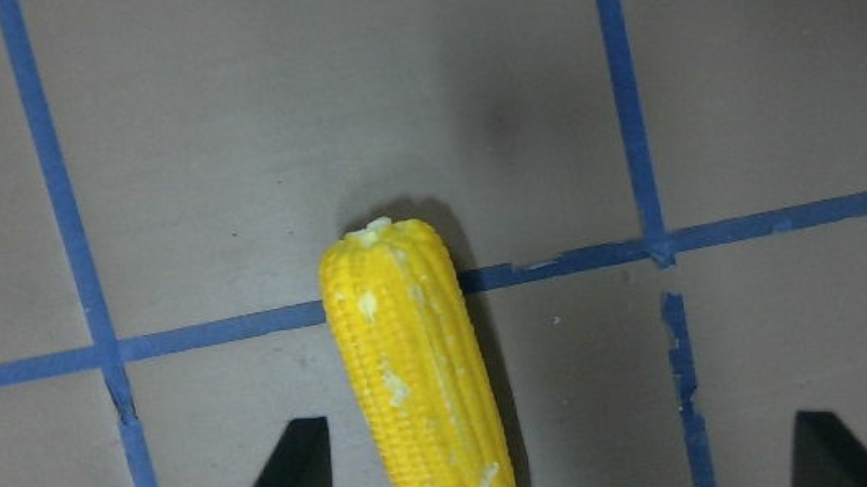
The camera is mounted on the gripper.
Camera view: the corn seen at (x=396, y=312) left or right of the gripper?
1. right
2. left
2.
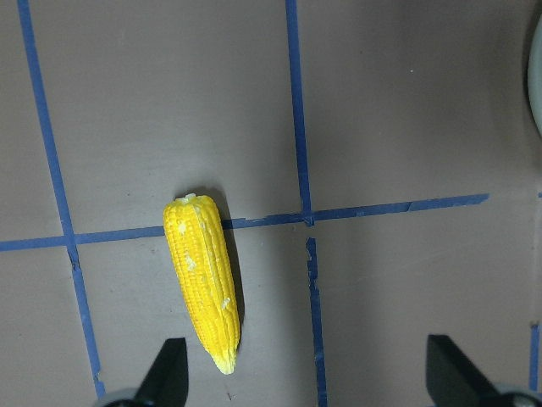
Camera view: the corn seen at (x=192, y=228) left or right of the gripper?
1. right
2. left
2.
